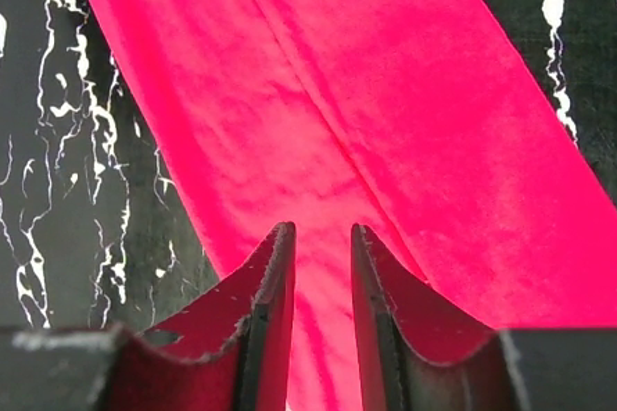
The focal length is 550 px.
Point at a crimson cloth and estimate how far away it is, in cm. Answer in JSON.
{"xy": [323, 77], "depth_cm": 32.1}
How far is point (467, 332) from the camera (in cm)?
7.7
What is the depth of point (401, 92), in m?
0.310
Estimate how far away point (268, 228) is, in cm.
33.2
